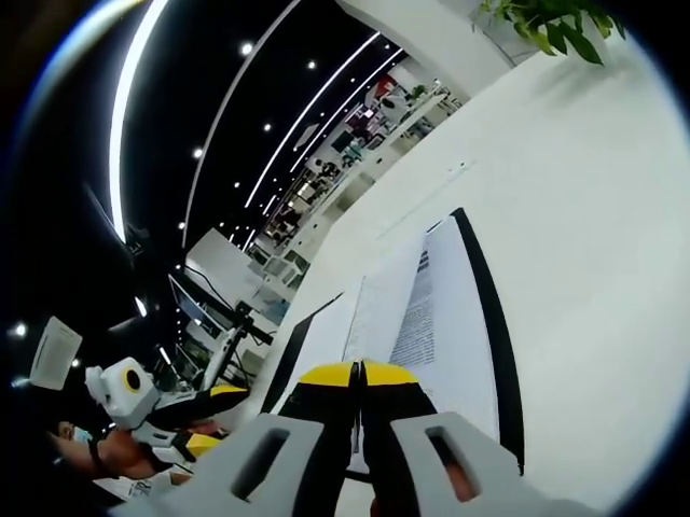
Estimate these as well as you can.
Prompt: Is the spot at x=405, y=108 less than 2000 mm out from the lens?
A: Yes B: No
Response: B

Prompt: Is the spot at x=322, y=317 less than 1000 mm out from the lens?
A: No B: Yes
Response: B

Prompt: Is the spot at x=348, y=150 less than 8300 mm out from the lens?
A: No B: Yes
Response: B

Prompt: Is the spot at x=408, y=364 less than 300 mm out from the lens?
A: Yes B: No
Response: A

Prompt: Is the spot at x=454, y=309 less than 130 mm out from the lens?
A: Yes B: No
Response: B

Prompt: Is the spot at x=195, y=401 less than 95 mm out from the lens?
A: No B: Yes
Response: A

Prompt: How far off is the spot at x=378, y=124 from whoever took this picture?
A: 4267 mm B: 2799 mm
Response: A

Prompt: Distance between the spot at x=322, y=317 and the spot at x=348, y=150 please
A: 5754 mm B: 18508 mm C: 10320 mm
Response: A

